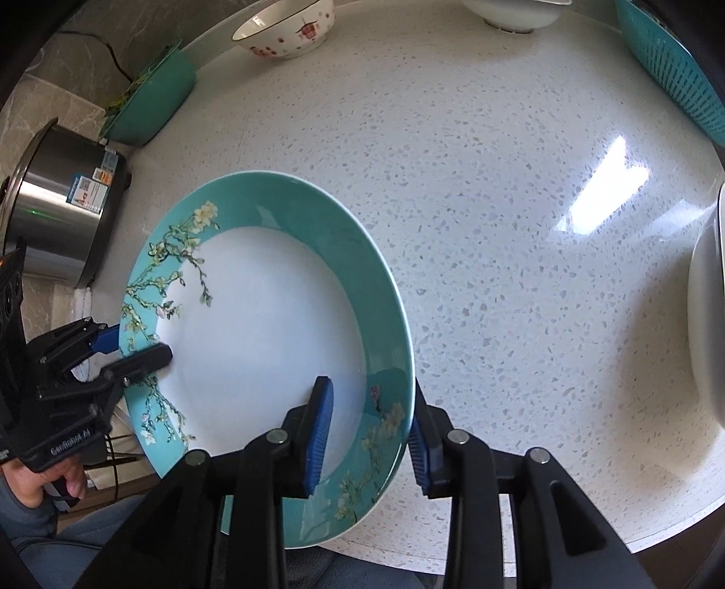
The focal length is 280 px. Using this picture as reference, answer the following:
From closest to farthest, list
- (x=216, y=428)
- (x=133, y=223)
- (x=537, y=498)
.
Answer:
(x=537, y=498), (x=216, y=428), (x=133, y=223)

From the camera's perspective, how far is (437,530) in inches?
4.18

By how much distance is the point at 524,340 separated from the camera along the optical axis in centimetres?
11.1

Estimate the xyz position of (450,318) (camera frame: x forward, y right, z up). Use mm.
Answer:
(122, 41, -2)

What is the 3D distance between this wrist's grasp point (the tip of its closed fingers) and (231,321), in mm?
80

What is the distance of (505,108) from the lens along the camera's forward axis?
0.116 meters

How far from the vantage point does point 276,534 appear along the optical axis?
0.041m

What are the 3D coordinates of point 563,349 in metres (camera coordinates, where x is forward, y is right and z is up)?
(0.105, 0.096, -0.017)

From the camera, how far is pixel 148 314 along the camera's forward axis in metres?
0.140

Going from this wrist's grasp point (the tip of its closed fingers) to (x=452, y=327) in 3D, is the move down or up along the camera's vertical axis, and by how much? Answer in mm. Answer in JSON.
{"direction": "up", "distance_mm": 30}

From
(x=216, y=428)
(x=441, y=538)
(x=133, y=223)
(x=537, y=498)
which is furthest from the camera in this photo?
(x=133, y=223)

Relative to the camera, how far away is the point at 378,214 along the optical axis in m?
0.137

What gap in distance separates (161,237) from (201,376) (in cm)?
8.8

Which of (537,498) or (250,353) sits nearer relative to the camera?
(537,498)

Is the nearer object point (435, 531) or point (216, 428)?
point (435, 531)

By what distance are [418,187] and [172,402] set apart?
20.3cm

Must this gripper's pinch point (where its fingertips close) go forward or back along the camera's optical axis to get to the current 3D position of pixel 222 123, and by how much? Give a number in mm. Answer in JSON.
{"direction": "forward", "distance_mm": 67}

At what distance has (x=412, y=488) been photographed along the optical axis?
116mm

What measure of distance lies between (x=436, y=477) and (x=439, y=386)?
62mm

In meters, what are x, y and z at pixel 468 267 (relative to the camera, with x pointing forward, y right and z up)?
(0.122, 0.051, 0.021)

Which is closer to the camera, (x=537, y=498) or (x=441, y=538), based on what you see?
(x=537, y=498)

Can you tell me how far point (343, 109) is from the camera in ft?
0.493

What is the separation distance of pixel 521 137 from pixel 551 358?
121 millimetres

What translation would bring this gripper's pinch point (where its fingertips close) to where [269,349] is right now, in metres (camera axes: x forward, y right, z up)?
(0.007, -0.047, 0.018)

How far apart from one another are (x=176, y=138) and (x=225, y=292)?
26.1 cm

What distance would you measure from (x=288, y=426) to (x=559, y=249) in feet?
0.464

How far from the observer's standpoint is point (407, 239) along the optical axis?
0.433 feet
